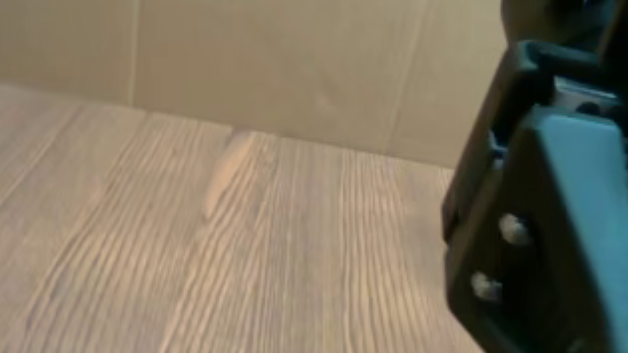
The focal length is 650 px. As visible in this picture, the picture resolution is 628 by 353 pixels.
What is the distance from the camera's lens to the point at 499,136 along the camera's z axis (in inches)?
6.29

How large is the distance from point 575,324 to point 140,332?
20.56 inches

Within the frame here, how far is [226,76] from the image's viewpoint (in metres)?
0.952

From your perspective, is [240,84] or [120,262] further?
[240,84]

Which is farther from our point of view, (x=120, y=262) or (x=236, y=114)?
(x=236, y=114)

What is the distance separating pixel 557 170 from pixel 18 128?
2.788ft

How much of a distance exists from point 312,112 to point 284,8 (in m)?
0.155

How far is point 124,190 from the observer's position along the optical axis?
782 mm

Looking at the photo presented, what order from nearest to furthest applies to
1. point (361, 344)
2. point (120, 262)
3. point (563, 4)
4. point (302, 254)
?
point (563, 4)
point (361, 344)
point (120, 262)
point (302, 254)

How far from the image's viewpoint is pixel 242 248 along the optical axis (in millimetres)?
724

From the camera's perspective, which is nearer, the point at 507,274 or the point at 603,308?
the point at 603,308

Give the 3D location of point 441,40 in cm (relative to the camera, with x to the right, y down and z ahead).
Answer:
(18.1, -19.1, 91.3)

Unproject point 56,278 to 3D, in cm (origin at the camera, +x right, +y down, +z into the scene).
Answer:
(-24.0, 9.7, 63.1)

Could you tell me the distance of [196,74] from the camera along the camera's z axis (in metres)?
0.953

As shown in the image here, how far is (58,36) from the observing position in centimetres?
93.7

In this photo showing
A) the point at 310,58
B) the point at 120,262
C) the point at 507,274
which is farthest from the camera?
the point at 310,58

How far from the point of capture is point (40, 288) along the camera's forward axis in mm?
616

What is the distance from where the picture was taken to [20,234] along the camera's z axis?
67.8 cm

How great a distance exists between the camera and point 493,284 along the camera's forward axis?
153 millimetres

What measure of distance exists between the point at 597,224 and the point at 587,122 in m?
0.023

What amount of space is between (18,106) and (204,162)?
26.5 centimetres

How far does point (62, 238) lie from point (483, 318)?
606 millimetres

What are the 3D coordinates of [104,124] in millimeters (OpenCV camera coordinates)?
(-282, -69, 917)
